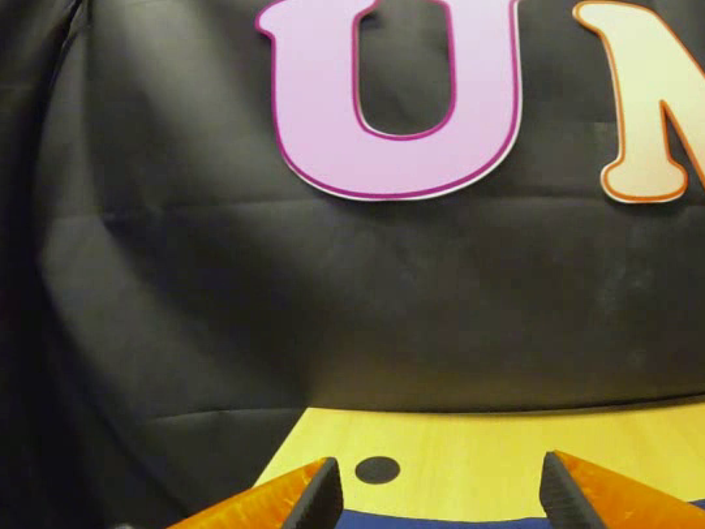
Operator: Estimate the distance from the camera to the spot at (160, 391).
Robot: Approx. 24.3 in
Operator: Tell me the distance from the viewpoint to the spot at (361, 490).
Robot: Approx. 16.0 in
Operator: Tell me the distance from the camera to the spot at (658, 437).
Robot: Approx. 14.8 in
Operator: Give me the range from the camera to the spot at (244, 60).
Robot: Approx. 17.7 in
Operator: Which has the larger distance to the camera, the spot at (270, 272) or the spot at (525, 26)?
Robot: The spot at (270, 272)
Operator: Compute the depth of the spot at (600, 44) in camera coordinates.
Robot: Approx. 13.6 in
